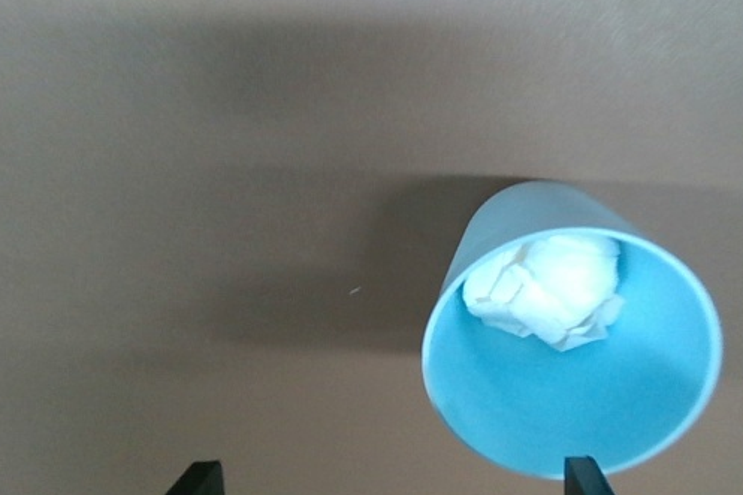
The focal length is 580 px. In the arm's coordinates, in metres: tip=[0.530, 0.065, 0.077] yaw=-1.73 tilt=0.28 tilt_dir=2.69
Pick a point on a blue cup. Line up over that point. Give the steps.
Blue cup: at (618, 398)
Where the gripper would land: (421, 324)
Gap right in the image ≈ 0.067 m
Gap up in the image ≈ 0.007 m, after correcting for the viewing angle (in raw pixels, the point is below the landing spot)
Image right, in the arm's axes = (cos(yaw), sin(yaw)) = (cos(-1.73), sin(-1.73)) = (-0.159, -0.987)
Image up, in the arm's axes = (-sin(yaw), cos(yaw)) = (0.987, -0.159)
Move = gap right × image right + gap up × image up = 0.067 × (-0.159, -0.987) + 0.007 × (0.987, -0.159) = (-0.004, -0.067) m
Goal = tip + move = (0.530, 0.065) + (-0.004, -0.067) = (0.526, -0.002) m
Length of the move = √((-0.004)² + (-0.067)²) = 0.067 m
Lined up to begin with (within 0.02 m)? 0.067 ≥ 0.02, so no
